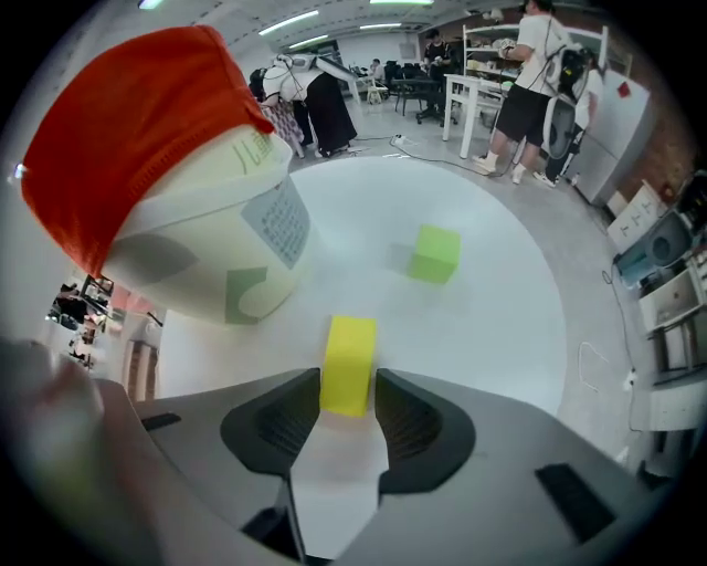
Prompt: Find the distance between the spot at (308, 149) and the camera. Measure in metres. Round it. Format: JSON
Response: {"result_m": 1.7}

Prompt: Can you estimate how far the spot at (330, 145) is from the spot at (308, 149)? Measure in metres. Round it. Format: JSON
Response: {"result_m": 0.4}

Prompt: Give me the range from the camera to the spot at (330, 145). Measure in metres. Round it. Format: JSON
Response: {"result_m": 1.4}

